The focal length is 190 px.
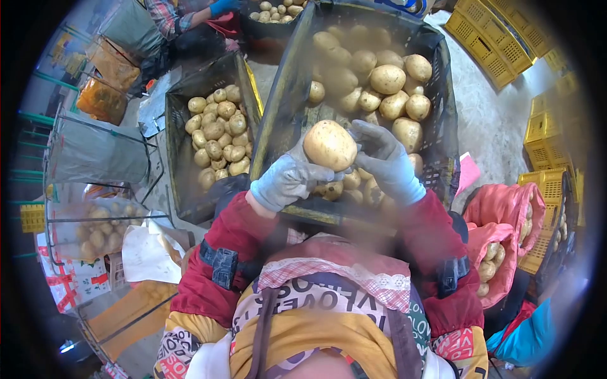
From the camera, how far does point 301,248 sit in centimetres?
35.0

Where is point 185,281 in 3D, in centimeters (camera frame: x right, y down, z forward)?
(-19.9, 14.5, 25.6)

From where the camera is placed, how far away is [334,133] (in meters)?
0.264

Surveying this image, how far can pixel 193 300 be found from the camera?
0.207m

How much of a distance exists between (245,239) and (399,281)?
25.0 centimetres

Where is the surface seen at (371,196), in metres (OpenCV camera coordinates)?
(0.168, 0.005, 0.471)

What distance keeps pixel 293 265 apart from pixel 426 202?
0.229 meters

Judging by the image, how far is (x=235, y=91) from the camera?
27.90 inches

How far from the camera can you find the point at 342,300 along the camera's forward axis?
0.723ft

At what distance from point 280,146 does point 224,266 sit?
29.0 cm

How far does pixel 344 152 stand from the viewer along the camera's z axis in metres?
0.268

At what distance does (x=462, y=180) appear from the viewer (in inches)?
25.11

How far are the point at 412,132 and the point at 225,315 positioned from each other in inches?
20.87

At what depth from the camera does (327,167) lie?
0.919 ft

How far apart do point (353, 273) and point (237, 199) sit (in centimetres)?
21.6

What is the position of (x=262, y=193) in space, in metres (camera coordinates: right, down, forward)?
(-0.063, -0.002, 0.291)

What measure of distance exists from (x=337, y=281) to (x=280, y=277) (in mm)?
81

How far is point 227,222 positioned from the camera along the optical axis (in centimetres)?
28.9
